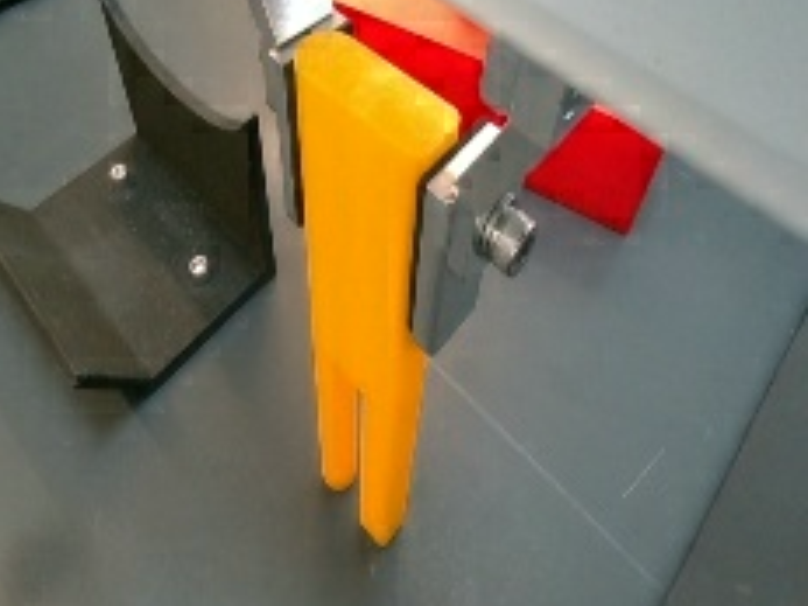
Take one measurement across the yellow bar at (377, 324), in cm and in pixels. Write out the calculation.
Actual size ≈ 14.5 cm
Edges: (377, 57), (377, 541)
Size in the image = 541 - 57 = 484 px
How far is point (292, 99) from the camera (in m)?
0.132
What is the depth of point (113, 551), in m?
0.225
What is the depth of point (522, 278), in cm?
28.9
